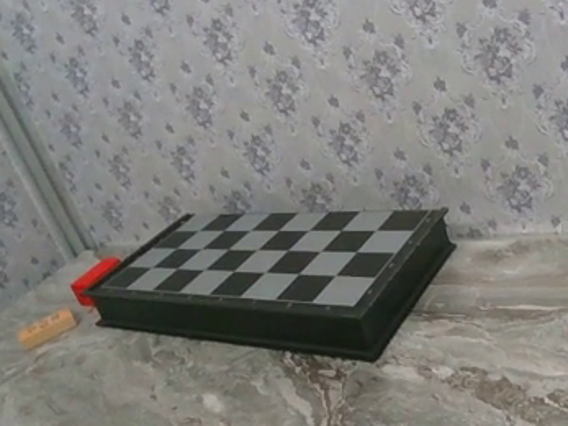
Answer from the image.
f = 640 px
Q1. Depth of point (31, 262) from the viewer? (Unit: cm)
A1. Around 94.8 cm.

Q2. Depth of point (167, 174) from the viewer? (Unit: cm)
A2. Around 84.7 cm.

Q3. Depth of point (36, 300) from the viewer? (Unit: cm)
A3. Around 83.8 cm.

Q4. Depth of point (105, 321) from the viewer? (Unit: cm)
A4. Around 70.1 cm.

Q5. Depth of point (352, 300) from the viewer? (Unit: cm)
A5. Around 50.6 cm.

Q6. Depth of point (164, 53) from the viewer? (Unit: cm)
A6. Around 75.7 cm.

